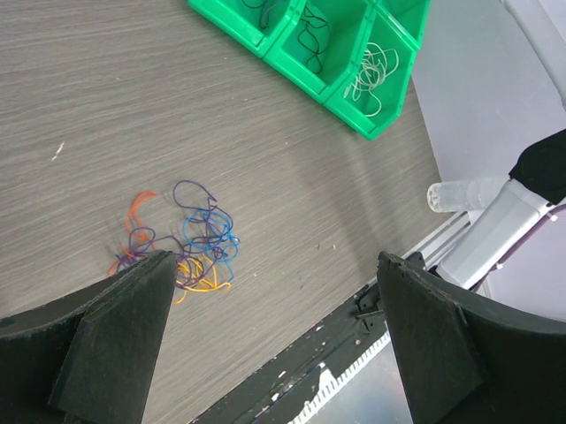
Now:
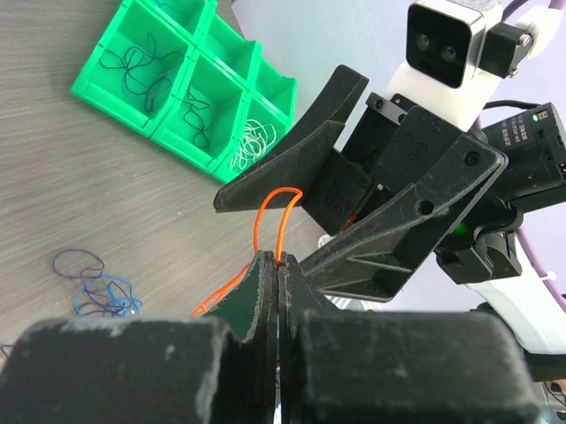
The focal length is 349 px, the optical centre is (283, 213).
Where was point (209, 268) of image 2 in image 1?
[311, 205]
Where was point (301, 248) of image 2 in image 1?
[408, 194]
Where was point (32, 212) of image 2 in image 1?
[150, 130]
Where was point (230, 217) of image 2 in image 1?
[337, 153]
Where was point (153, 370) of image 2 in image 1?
on the gripper
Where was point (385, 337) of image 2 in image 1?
on the gripper
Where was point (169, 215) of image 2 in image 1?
[276, 145]
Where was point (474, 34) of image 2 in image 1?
out of view
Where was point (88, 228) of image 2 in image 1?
[200, 150]
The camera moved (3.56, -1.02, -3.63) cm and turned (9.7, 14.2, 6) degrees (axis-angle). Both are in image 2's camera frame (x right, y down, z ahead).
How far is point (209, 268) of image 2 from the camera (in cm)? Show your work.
In image 1: (311, 205)
Lens distortion: small
Corrected for the turn = (311, 205) rotated by (-9.7, -14.2, -6) degrees = (226, 267)
Parallax in x = 226 - 209 = 17 px
Pixels from centre = 226 - 283 = -57 px
Depth = (focal length * move right - pixels from centre * move ahead) / parallax = (349 * 3.56 - (-57) * (-3.63)) / 17 = (1242.44 - 206.91) / 17 = 1035.53 / 17 = 60.9 cm
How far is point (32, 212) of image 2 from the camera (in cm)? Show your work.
In image 1: (150, 130)
Lens distortion: small
Corrected for the turn = (150, 130) rotated by (-9.7, -14.2, -6) degrees = (37, 204)
Parallax in y = 204 - 212 = -8 px, too small to triangulate
Depth by eye ≈ 42.9 cm
